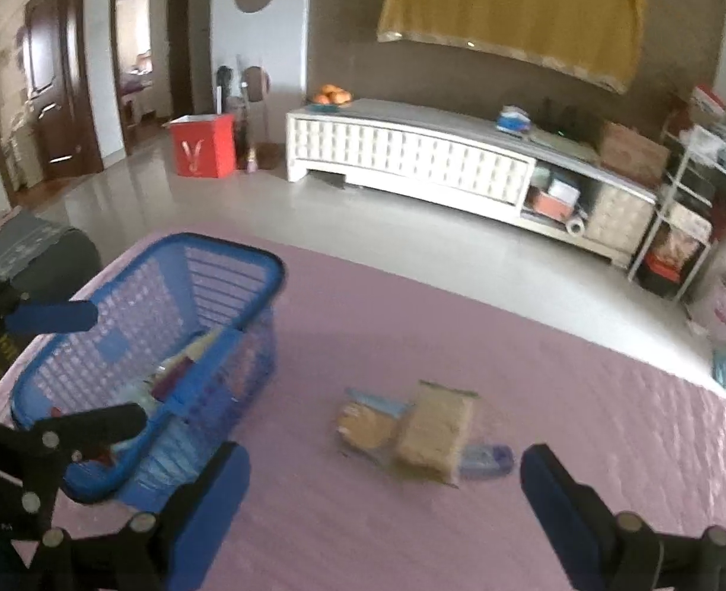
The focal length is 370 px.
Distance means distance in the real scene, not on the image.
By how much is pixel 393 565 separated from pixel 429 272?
1.07m

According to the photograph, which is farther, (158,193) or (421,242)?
(158,193)

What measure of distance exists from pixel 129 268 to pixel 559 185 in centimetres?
146.4

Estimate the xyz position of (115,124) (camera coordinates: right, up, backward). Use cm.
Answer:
(-189.0, 138.2, -209.2)

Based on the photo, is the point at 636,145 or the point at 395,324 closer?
the point at 395,324

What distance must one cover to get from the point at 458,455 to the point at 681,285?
62.95 inches

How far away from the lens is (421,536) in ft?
0.81

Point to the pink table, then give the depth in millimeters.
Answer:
(443, 566), 226 millimeters

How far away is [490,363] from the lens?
0.39 meters

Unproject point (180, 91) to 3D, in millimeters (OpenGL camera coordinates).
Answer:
(-1682, 1931, -2661)

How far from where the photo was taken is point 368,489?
27.9 cm

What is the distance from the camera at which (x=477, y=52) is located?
4.318 feet

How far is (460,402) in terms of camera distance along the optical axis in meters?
0.33

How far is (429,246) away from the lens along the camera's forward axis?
1.35 meters

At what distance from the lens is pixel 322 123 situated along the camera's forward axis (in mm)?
1490

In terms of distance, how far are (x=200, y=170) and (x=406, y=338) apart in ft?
5.98

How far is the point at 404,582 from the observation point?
0.22 m

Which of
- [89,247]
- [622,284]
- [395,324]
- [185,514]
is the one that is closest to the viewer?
[185,514]
